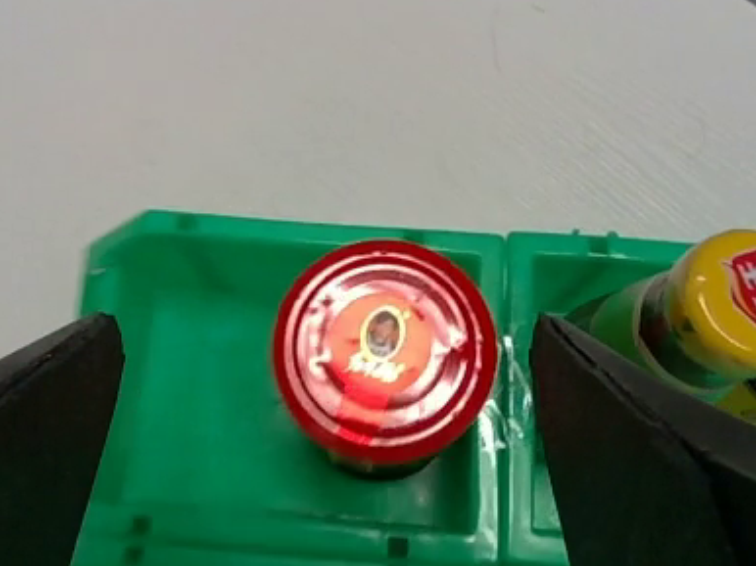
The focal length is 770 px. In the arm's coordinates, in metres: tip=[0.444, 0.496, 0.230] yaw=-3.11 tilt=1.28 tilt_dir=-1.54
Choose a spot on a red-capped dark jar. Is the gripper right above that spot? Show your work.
Red-capped dark jar: at (384, 333)
Spot straight below the gripper: (336, 404)
Offset right in the picture ~ 0.014 m
Offset up in the picture ~ 0.020 m
Picture right, in the arm's axes = (cos(yaw), sin(yaw)) = (cos(-3.11), sin(-3.11)) = (-1.000, -0.032)
Picture up, in the arm's axes = (-sin(yaw), cos(yaw)) = (0.032, -1.000)
Move = offset right * picture right + offset up * picture up = 0.014 * (-1.000, -0.032) + 0.020 * (0.032, -1.000) = (-0.013, -0.020) m
New position = tip + move = (0.444, 0.496) + (-0.013, -0.020) = (0.431, 0.476) m
Distance to move = sqrt((-0.013)**2 + (-0.020)**2) = 0.024 m
Lined up (within 0.02 m)? 0.024 >= 0.02, so no
